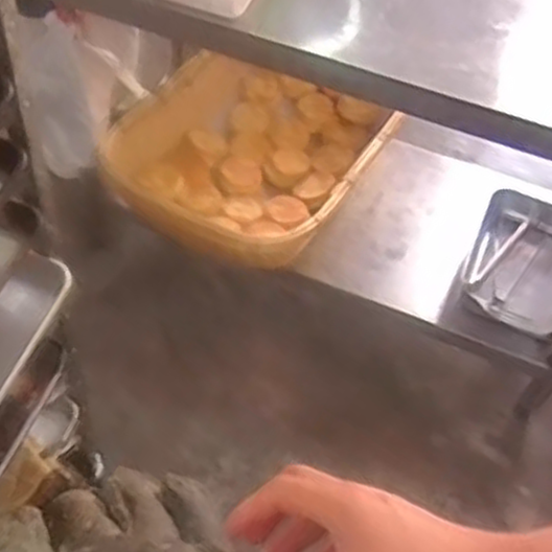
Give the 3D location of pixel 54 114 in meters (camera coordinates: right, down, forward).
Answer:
(-0.426, -0.311, 1.491)

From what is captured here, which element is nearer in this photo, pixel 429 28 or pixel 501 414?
pixel 429 28

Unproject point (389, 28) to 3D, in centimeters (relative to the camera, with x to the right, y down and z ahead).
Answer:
(17.7, -38.7, 124.3)

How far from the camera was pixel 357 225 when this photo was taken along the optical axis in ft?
5.988

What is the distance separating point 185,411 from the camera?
1747 millimetres

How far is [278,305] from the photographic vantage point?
6.284ft

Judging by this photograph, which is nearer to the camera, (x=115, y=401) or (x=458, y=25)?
(x=458, y=25)

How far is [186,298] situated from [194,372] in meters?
0.185

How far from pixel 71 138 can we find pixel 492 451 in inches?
43.55

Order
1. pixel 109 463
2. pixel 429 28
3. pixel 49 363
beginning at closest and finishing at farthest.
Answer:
pixel 49 363
pixel 429 28
pixel 109 463

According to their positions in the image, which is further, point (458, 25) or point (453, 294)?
point (453, 294)

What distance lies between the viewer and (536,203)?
6.207 ft

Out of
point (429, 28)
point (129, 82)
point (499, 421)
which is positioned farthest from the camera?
point (129, 82)

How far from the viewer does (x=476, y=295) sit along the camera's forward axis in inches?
65.24

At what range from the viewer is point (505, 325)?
1.660m

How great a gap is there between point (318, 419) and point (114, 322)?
1.617 feet

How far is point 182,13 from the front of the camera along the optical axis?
3.971 feet

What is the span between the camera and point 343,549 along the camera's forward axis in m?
0.447

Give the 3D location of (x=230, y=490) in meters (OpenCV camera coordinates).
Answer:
(-0.093, 0.430, 1.628)

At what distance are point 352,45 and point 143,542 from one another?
3.000 ft

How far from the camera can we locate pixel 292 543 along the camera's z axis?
0.551 meters

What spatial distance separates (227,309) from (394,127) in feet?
1.861

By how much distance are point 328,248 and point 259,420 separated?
41.1cm
